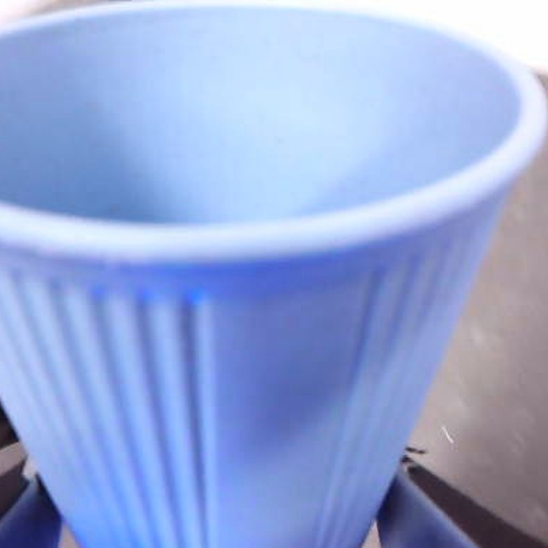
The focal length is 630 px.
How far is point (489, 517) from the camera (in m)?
0.101
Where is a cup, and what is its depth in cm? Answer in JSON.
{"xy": [259, 317], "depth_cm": 5.8}
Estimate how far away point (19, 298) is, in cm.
6.0
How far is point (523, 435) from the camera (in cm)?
39.8
